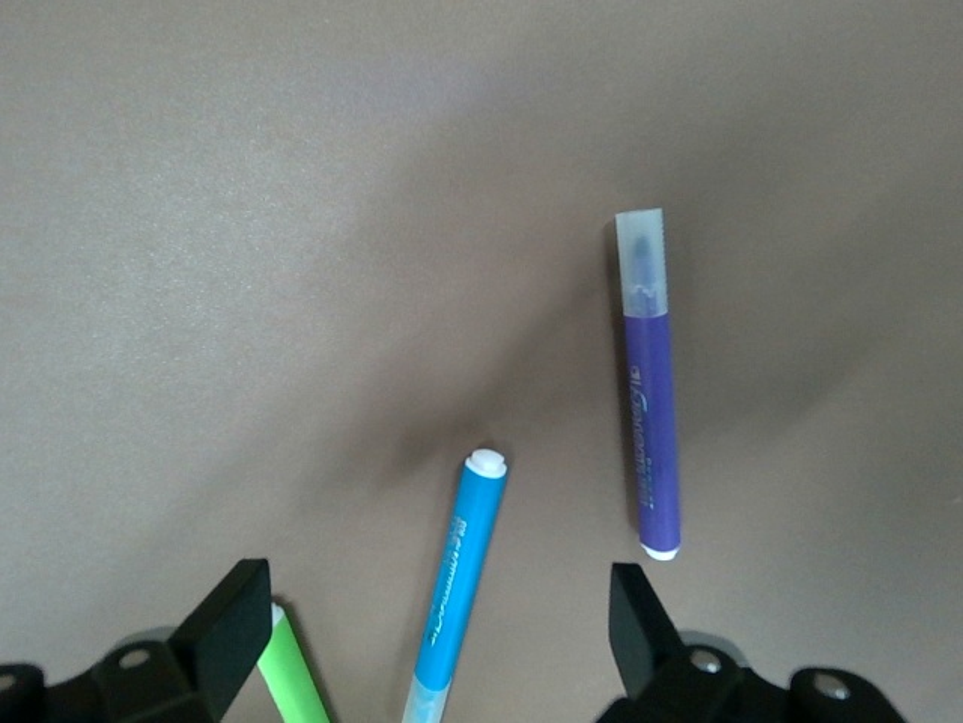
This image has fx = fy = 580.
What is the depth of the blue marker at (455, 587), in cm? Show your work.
Actual size ≈ 1.6 cm
Edges: (435, 583), (476, 592)
Apparent size = √((476 − 435)² + (592 − 583)²) = 42 px
Distance = focal length × actual size / apparent size = 580 × 1.6 / 42 = 22.1 cm
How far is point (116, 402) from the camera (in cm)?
20.1
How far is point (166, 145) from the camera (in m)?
0.18
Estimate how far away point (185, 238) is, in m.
0.19
